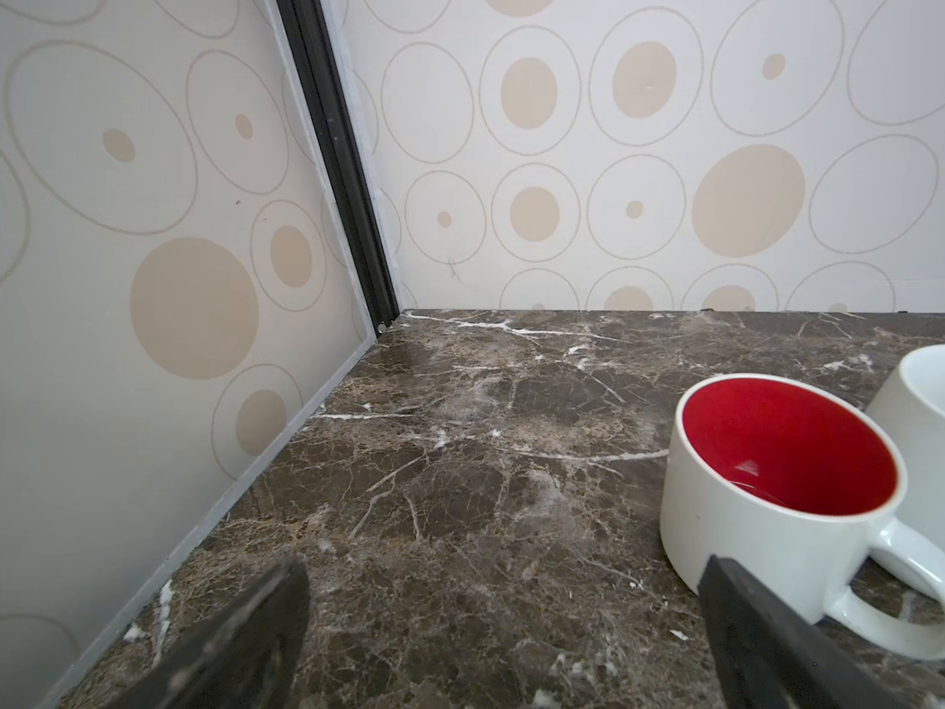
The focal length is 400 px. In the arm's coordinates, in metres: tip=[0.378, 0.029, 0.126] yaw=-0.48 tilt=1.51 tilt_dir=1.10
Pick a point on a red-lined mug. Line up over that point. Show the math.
Red-lined mug: at (786, 485)
Going straight down, the gripper lands: below the picture
Offset right in the picture ≈ 0.149 m
Offset up in the picture ≈ 0.098 m
Picture right, in the arm's axes = (cos(yaw), sin(yaw)) = (cos(-0.48), sin(-0.48)) = (0.887, -0.462)
Picture up, in the arm's axes = (-sin(yaw), cos(yaw)) = (0.462, 0.887)
Move = offset right · picture right + offset up · picture up = 0.149 · (0.887, -0.462) + 0.098 · (0.462, 0.887) = (0.177, 0.018) m
Goal = tip + move = (0.378, 0.029) + (0.177, 0.018) = (0.555, 0.047) m
Length of the move = √(0.177² + 0.018²) = 0.178 m
Lined up before moving (within 0.02 m)? 0.178 ≥ 0.02, so no
